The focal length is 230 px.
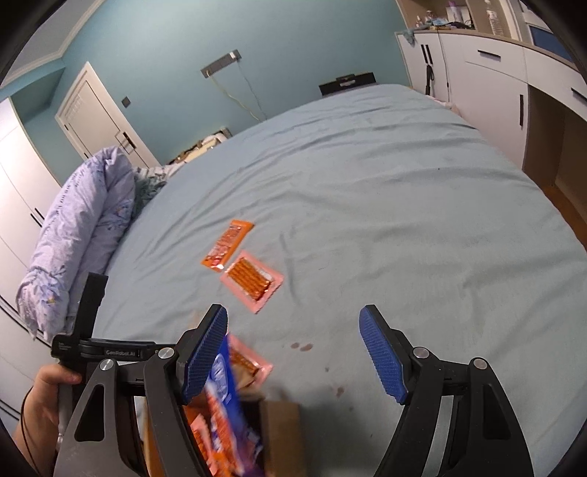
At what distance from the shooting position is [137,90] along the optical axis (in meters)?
1.437

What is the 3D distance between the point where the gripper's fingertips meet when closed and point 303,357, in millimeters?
147

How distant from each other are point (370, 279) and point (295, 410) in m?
0.176

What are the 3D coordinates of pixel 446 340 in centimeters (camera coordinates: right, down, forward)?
(16.0, 10.0, 18.4)

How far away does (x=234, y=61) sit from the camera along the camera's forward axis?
52.90 inches

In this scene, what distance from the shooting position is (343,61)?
1327 mm

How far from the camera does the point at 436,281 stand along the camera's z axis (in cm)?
23.0

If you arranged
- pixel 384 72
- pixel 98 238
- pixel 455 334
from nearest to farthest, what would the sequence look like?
pixel 455 334, pixel 98 238, pixel 384 72

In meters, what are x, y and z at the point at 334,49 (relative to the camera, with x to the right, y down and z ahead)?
(0.321, -1.469, 1.260)

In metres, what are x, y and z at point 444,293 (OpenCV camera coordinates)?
(0.172, 0.057, 0.217)

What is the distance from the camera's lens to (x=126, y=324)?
1.361 feet

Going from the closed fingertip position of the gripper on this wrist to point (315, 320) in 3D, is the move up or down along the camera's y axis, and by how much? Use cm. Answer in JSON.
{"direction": "down", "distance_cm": 5.6}

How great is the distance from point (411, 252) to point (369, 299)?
8.5 centimetres

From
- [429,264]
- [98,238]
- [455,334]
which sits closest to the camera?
[455,334]

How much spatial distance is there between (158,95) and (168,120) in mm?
279

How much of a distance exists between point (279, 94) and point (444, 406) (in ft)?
6.439

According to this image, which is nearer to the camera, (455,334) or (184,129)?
(455,334)

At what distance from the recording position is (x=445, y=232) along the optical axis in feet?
0.861

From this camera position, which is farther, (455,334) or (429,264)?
(429,264)

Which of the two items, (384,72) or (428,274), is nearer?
(428,274)

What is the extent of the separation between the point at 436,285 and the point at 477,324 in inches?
2.82

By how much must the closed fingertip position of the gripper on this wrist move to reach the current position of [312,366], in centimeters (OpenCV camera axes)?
(2.1, 10.0, 10.2)

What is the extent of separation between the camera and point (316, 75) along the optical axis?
142.3 cm

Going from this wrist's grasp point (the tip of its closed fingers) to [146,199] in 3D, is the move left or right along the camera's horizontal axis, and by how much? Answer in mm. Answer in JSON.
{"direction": "left", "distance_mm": 688}

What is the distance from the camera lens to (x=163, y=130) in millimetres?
1763

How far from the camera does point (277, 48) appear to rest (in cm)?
127.6

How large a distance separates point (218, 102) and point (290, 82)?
24.29 inches
